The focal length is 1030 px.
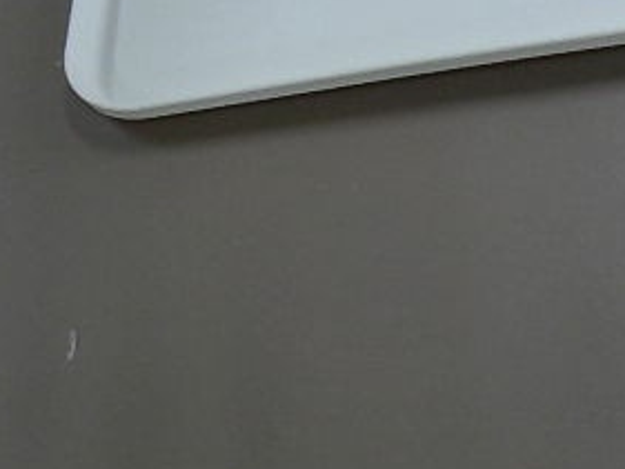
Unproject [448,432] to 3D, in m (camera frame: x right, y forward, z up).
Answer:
(0.041, 0.305, -0.060)

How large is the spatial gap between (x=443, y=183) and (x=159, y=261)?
0.10 meters

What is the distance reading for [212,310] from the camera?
34.7 cm

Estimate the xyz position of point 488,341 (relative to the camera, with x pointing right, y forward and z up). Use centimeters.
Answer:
(5.5, 31.8, -3.3)

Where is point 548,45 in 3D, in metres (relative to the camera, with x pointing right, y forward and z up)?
(0.081, 0.360, 0.065)

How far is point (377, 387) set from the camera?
319mm

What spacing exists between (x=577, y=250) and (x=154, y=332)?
0.14 meters

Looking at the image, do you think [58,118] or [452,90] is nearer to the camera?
[452,90]

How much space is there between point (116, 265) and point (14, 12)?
14.4cm

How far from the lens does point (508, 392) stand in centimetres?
30.7

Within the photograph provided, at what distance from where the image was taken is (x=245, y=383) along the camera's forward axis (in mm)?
330

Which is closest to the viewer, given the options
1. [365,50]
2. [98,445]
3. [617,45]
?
[98,445]

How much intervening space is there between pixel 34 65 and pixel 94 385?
0.498 ft

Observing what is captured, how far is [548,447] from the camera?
29.6 cm

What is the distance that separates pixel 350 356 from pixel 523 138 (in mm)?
97

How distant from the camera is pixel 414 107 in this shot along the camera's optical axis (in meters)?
0.37

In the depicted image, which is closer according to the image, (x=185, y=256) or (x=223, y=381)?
(x=223, y=381)

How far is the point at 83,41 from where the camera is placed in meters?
0.42

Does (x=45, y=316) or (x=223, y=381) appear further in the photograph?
(x=45, y=316)

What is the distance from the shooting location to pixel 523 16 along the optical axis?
1.241ft

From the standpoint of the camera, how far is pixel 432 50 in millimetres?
380

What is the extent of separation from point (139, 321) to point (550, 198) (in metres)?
0.14

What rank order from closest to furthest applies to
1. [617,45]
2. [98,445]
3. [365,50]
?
[98,445], [617,45], [365,50]
